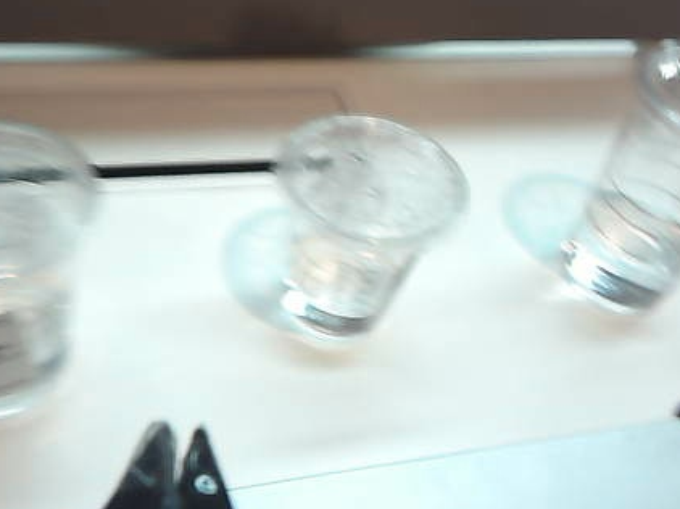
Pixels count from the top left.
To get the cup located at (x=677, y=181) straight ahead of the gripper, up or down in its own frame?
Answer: Down
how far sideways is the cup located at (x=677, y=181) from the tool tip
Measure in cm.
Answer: Right by 22.8 centimetres
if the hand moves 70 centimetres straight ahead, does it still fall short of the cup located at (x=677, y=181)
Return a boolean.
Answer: False
